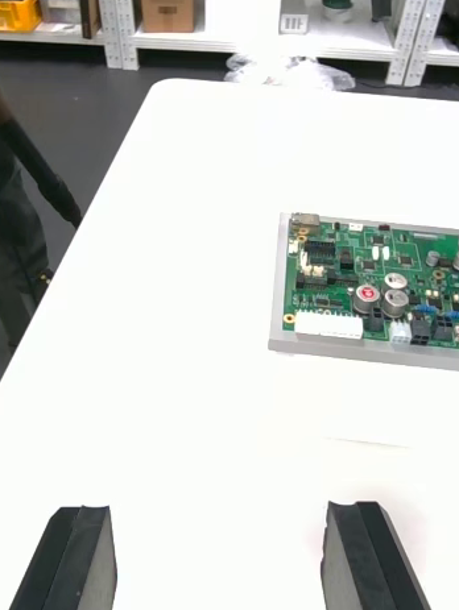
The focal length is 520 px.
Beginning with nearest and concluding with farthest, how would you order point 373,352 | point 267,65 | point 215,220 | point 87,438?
point 373,352 → point 87,438 → point 215,220 → point 267,65

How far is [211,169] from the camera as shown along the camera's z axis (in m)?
0.817

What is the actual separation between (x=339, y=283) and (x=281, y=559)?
0.235m

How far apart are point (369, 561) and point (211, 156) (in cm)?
80.5

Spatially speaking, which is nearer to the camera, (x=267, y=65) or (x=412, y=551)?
(x=412, y=551)

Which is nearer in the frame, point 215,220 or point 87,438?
point 87,438

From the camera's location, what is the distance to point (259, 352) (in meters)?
0.575

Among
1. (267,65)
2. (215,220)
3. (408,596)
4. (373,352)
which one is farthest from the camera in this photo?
(267,65)

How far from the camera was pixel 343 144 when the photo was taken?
883 millimetres

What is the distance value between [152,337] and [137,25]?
2.432m

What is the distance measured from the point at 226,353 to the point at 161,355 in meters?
0.071

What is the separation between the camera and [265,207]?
0.753 meters

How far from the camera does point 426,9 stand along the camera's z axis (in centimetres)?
231.6

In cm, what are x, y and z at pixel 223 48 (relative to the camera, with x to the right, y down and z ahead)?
(-2.9, -125.9, 247.5)

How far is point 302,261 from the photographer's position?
45.9 centimetres

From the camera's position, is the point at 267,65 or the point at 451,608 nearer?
the point at 451,608

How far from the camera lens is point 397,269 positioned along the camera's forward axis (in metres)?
0.459

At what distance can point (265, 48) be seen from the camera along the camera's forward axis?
2501 mm

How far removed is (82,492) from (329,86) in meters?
2.239

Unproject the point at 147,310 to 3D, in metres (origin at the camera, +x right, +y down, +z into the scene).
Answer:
(-0.097, 0.006, 0.611)

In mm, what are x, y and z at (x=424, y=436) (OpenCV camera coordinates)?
(191, 129, 509)

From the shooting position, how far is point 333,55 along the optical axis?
97.56 inches

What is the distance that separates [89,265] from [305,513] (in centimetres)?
39.3
